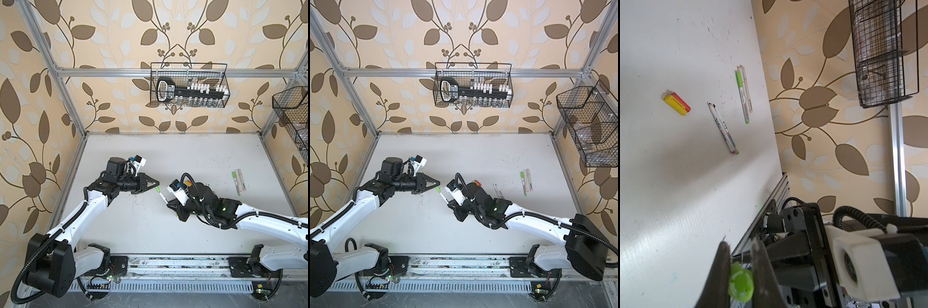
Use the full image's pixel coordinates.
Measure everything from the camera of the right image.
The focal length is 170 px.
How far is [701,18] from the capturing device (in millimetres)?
367

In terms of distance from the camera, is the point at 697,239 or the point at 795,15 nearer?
the point at 697,239

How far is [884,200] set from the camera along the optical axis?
0.76m

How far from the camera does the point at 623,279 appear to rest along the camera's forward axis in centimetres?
18.3

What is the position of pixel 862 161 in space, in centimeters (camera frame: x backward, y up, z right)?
(-74.7, -2.7, 33.2)

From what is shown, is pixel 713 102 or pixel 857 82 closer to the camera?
pixel 713 102

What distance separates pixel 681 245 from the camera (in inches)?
10.47

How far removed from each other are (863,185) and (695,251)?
2.251 feet

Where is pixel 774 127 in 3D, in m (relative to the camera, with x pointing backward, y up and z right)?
(-0.813, 0.113, -0.005)

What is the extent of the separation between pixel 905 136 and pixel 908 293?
0.68 meters

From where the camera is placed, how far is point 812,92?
73.2cm

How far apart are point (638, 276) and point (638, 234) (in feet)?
0.17

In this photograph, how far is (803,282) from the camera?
0.17m

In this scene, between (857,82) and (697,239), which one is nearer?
(697,239)

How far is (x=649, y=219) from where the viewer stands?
219 millimetres

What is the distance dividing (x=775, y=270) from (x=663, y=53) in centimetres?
34.2

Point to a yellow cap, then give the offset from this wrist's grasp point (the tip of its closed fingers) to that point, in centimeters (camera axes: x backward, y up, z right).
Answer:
[675,104], offset (-17.7, 13.1, -15.1)

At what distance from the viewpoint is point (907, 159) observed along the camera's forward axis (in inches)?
27.48
